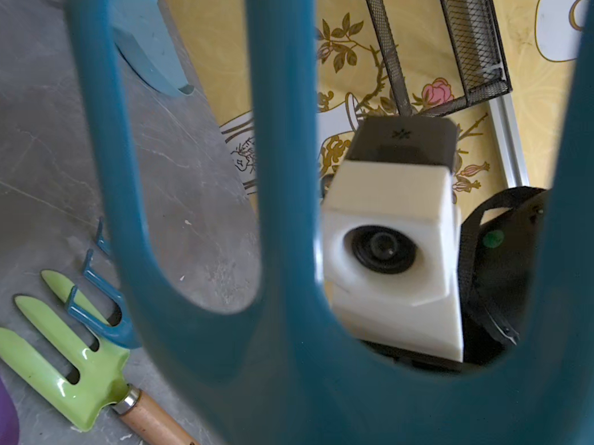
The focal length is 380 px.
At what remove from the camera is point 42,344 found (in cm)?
25.9

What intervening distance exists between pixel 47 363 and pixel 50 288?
0.165 feet

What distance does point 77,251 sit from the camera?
0.305m

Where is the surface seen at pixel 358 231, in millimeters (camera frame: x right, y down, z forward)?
(17, 2, 103)

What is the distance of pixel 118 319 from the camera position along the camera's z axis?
320 millimetres

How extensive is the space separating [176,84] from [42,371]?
14.38 inches

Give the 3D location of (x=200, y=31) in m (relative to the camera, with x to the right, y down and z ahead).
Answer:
(-0.154, -0.287, 0.630)

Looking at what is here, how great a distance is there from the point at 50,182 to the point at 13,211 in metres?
0.040

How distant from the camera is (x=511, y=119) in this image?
554 mm

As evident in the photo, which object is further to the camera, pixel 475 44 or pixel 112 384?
pixel 475 44

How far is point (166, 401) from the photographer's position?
34.1cm

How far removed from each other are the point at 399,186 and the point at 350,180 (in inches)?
0.51

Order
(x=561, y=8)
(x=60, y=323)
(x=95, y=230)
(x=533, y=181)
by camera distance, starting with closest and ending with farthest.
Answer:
(x=60, y=323)
(x=95, y=230)
(x=561, y=8)
(x=533, y=181)

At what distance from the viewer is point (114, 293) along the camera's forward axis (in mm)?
323

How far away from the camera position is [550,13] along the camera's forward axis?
53.0cm

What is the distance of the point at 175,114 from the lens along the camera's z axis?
0.495 metres

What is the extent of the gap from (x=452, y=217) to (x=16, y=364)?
262 millimetres

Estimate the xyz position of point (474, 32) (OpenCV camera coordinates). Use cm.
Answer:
(22.5, -22.4, 48.4)

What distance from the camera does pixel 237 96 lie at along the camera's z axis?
650 millimetres

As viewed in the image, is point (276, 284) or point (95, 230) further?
point (95, 230)

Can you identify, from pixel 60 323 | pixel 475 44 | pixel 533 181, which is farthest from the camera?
pixel 533 181

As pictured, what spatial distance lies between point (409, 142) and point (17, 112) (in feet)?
1.015

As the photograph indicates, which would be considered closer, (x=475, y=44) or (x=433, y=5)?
(x=475, y=44)
